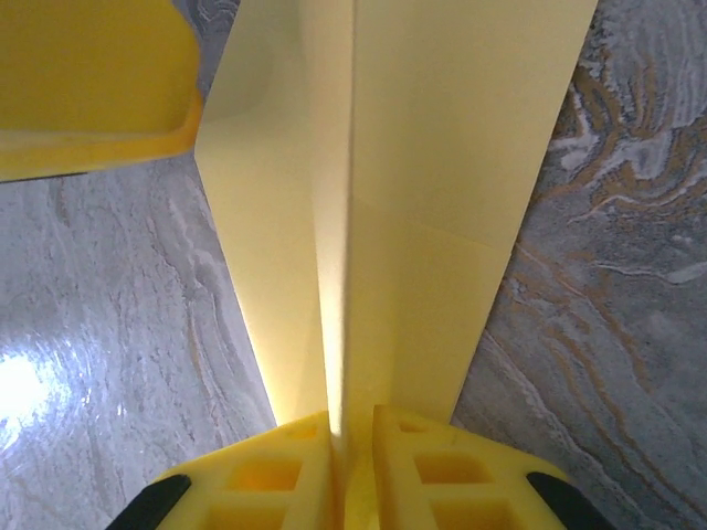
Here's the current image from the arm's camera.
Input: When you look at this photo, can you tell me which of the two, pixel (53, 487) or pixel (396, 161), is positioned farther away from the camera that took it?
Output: Pixel (53, 487), by depth.
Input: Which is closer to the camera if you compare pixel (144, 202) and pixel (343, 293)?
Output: Pixel (343, 293) is closer.
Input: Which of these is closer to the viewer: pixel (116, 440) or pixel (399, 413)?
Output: The nearer one is pixel (399, 413).
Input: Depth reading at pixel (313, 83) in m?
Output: Somewhere near 0.112 m.
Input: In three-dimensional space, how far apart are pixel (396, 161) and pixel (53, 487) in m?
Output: Just about 0.167 m.
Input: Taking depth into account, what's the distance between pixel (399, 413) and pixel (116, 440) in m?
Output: Around 0.106 m, point to point.
